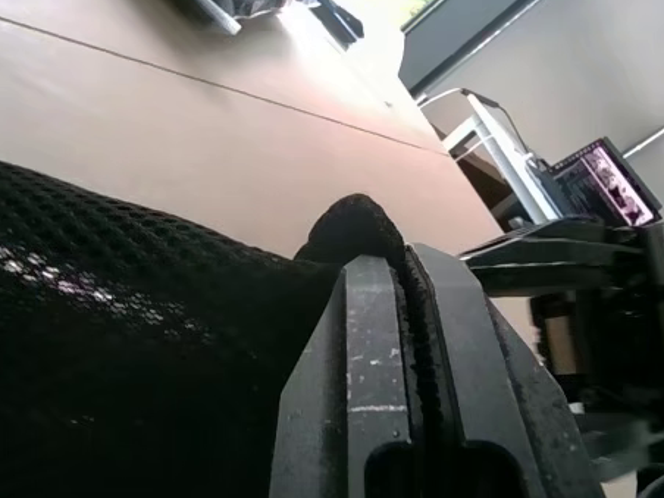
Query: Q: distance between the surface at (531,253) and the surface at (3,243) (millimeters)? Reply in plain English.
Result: That's roughly 114 mm.
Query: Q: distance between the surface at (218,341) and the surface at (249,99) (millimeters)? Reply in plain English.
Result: That's roughly 287 mm.
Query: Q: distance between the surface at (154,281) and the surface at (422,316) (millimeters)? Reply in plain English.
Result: That's roughly 51 mm.
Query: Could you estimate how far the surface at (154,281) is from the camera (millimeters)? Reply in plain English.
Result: About 101 mm.
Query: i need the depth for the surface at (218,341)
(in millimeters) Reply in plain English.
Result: 98 mm.
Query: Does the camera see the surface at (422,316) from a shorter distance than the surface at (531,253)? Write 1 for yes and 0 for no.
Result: 1
